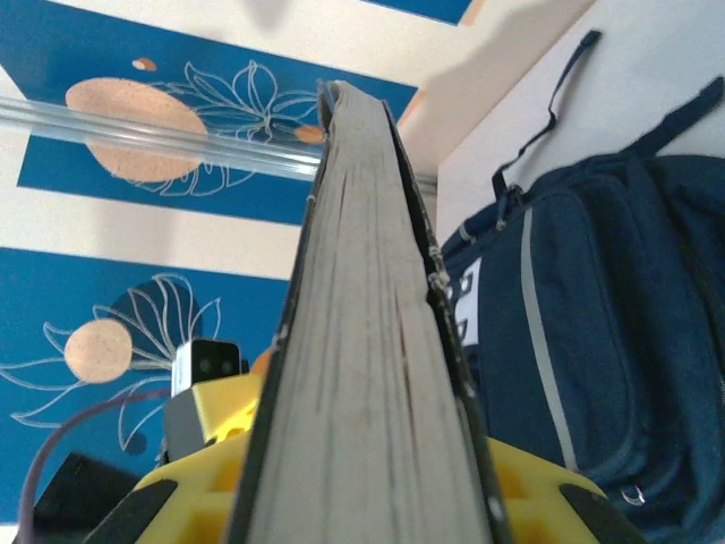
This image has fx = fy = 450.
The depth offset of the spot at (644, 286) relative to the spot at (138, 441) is -0.413 meters.
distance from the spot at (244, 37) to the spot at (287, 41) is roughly 0.057 meters
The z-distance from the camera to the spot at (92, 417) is 0.701 meters.
